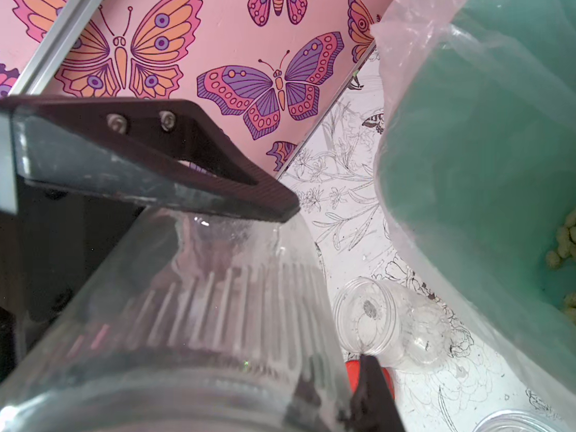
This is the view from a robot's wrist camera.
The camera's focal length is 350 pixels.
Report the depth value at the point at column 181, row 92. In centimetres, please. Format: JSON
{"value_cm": 63.1}
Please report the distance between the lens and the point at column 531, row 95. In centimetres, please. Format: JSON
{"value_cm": 18.6}
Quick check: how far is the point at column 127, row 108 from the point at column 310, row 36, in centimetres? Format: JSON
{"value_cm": 60.6}
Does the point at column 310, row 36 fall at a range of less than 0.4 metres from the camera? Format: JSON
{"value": false}
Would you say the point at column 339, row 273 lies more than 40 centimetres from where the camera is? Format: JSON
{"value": true}
